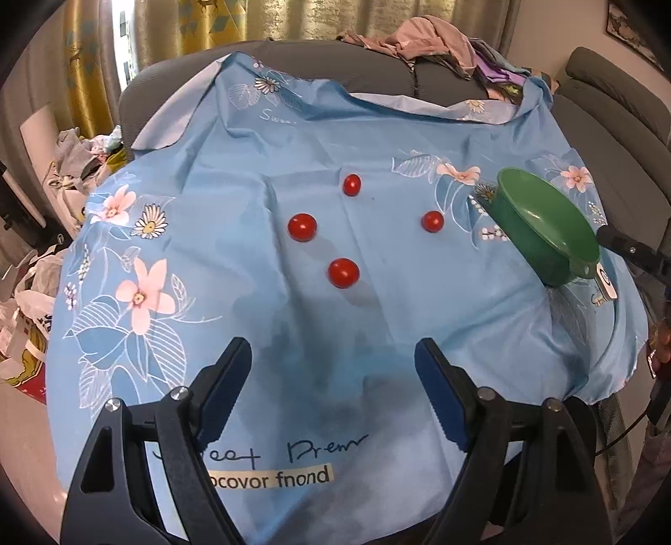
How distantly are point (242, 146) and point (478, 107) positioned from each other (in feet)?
2.077

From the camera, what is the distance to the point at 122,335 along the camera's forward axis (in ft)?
0.611

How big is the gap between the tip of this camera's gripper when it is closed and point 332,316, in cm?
10.3

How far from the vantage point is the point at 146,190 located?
294mm

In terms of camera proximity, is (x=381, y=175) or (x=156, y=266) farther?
(x=381, y=175)

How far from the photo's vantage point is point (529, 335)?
219 mm

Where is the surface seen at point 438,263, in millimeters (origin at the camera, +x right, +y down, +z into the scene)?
(118, -12, 283)

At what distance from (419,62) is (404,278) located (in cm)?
66.8

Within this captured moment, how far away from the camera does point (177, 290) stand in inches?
8.88

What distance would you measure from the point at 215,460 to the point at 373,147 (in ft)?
1.647

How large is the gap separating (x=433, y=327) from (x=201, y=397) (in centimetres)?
21.5

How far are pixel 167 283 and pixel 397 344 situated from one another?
0.238 m

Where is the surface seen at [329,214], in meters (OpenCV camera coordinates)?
(-0.009, -0.075, 0.318)

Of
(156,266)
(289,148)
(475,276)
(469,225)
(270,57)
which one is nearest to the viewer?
(156,266)

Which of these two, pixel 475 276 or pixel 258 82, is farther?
pixel 258 82

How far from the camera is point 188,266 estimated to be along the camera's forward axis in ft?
0.785

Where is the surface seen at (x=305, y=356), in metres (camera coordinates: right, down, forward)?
(-0.024, 0.065, 0.194)

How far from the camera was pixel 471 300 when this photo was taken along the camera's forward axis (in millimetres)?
252

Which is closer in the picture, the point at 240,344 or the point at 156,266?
the point at 240,344

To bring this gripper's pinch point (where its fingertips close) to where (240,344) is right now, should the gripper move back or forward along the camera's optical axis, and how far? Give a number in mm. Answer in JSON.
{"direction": "back", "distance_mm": 33}

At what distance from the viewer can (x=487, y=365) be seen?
188mm

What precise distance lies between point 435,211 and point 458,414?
0.283m

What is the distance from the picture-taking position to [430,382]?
94 millimetres

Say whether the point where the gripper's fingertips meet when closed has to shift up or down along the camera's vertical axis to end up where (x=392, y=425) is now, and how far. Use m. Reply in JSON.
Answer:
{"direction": "down", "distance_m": 0.079}

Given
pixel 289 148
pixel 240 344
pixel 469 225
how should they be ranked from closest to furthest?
1. pixel 240 344
2. pixel 469 225
3. pixel 289 148

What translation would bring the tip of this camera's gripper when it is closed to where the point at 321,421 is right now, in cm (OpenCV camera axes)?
(-1.1, 7.6, 3.9)

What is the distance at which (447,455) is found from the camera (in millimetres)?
151
